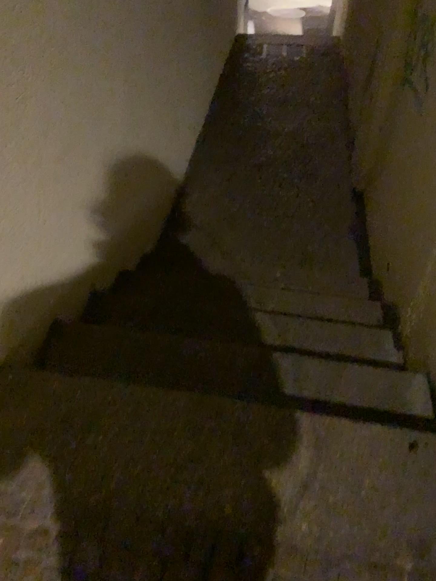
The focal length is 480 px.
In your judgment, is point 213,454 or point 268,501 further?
point 213,454

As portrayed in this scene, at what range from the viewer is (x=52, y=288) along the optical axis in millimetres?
1747

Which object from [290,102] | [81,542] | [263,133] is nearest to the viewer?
[81,542]

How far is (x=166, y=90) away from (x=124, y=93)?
2.67 feet

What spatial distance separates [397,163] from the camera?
2504 millimetres

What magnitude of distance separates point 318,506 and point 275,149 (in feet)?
11.1

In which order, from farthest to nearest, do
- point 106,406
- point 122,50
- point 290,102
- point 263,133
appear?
point 290,102 → point 263,133 → point 122,50 → point 106,406

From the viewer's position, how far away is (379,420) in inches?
51.9

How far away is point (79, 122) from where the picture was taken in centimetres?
184

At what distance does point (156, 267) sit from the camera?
2682 mm

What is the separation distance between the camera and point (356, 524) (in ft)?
3.69

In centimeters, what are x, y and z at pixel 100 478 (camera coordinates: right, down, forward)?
(-29, 48, 120)

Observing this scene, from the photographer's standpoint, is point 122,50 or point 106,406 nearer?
point 106,406

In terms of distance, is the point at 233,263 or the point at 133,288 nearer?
the point at 133,288

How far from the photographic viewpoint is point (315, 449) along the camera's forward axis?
4.12ft

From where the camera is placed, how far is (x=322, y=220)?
11.0 feet

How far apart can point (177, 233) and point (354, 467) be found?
2.20m

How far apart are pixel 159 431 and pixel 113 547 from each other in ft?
0.98

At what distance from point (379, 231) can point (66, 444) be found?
6.78 feet

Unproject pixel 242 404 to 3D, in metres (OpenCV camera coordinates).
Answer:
(0.08, 0.35, 1.43)

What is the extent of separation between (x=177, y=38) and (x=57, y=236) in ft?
7.18

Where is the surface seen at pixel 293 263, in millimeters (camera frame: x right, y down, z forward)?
(467, -130, 2965)

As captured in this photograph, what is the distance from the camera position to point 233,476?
1208 mm
